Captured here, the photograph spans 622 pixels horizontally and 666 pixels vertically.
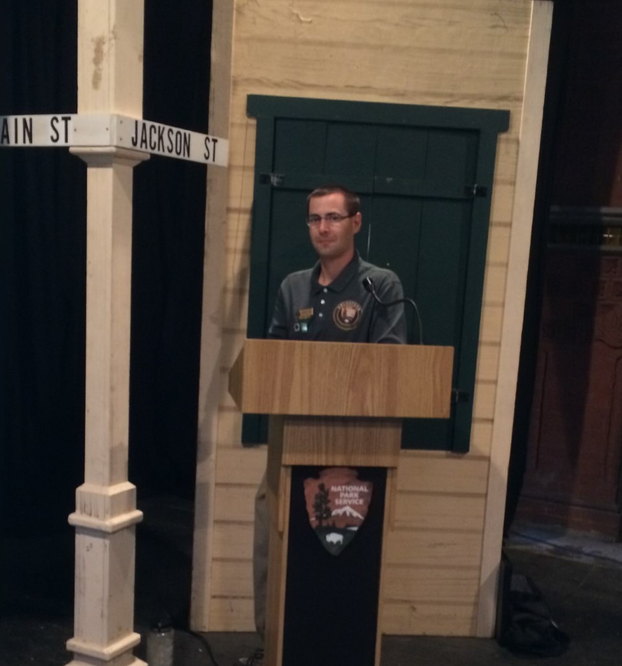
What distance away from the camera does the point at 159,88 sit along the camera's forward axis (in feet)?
11.9

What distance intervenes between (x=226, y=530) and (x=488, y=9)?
2.04 meters

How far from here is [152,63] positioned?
11.9 ft

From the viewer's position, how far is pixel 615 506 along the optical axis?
3883 mm

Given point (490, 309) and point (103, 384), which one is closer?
point (103, 384)

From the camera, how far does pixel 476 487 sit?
2748 mm

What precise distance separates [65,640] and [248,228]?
5.21ft

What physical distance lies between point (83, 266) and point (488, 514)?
217cm

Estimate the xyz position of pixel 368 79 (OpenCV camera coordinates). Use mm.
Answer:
(196, -869, 2586)

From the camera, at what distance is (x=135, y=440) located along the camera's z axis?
12.8 ft

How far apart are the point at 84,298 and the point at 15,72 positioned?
1.05 m

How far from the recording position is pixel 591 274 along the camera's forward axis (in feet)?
12.6

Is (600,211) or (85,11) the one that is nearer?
(85,11)

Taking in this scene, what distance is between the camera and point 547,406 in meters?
3.96

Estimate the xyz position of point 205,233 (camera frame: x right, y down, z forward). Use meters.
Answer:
(-0.37, -0.34, 2.62)

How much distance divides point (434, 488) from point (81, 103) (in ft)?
5.76

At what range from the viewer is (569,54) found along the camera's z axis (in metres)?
3.43

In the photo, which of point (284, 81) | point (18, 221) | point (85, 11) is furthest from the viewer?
point (18, 221)

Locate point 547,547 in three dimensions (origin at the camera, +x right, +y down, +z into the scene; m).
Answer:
(1.19, 1.09, 3.81)

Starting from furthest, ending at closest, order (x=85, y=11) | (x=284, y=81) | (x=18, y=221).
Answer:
(x=18, y=221)
(x=284, y=81)
(x=85, y=11)

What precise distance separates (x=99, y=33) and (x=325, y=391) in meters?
1.04

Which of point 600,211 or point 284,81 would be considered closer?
point 284,81

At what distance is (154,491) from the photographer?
13.3 feet
